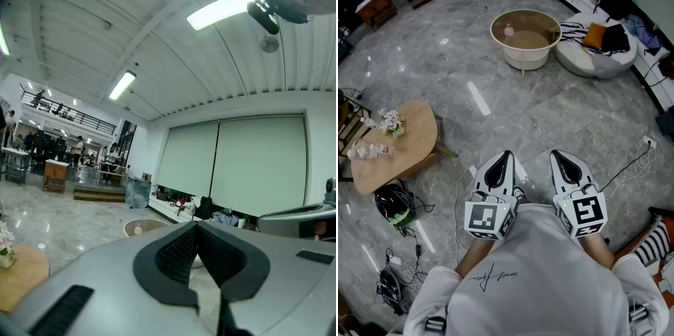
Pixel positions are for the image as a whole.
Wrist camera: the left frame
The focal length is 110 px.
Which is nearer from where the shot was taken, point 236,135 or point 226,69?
point 226,69

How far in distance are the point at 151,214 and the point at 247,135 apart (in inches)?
114.17

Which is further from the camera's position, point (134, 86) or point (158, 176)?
point (158, 176)

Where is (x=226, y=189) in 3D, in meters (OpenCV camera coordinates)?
(1.104, 0.424, 1.917)

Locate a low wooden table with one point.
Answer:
(0, 281)

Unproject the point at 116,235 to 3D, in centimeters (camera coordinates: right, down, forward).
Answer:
(-84.8, 104.8, 162.0)

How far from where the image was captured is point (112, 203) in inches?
117.66

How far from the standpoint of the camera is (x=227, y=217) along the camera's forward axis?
5.312 ft

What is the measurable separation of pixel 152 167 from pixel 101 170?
6.820 feet

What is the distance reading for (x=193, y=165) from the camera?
8.576 ft

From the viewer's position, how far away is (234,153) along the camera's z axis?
189.8 cm

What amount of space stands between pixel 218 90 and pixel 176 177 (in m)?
2.228

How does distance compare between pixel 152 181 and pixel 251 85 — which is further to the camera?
pixel 152 181

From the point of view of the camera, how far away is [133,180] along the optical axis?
3.097 m

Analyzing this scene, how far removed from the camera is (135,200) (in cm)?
304.0

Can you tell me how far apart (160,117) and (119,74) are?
1912mm

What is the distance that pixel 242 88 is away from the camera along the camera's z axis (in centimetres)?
142.8

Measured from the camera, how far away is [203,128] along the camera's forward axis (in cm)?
256.5
